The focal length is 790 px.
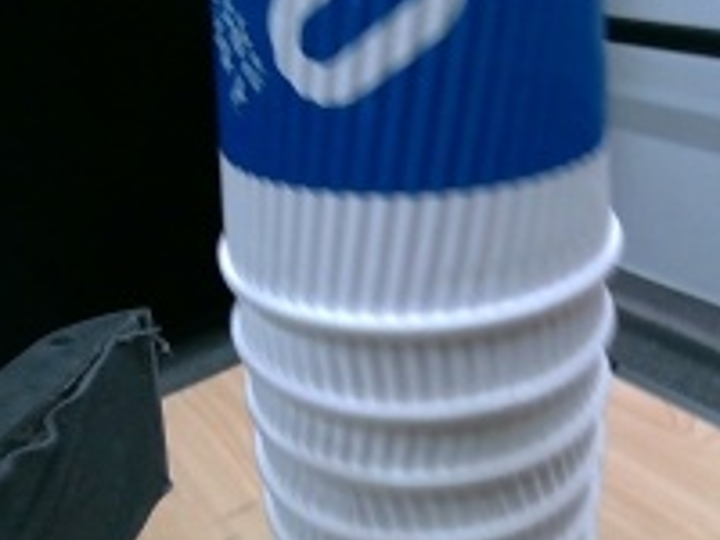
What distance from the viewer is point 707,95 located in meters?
1.53

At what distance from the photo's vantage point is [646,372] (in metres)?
1.66

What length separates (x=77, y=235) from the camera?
3.690 feet

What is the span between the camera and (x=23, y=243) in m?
1.09

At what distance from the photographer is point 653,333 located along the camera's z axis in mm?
1780

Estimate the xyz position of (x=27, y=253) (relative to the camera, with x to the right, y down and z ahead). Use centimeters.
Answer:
(-44.2, -2.1, 110.1)

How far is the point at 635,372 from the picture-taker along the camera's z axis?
5.450 ft

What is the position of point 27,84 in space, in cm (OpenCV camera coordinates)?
(-41.9, -23.5, 104.9)

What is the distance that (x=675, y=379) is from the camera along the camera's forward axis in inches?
63.58

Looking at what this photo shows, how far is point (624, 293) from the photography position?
1873 millimetres

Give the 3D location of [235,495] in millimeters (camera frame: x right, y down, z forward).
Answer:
(-78, 145, 509)

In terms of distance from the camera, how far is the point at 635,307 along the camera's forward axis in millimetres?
1879
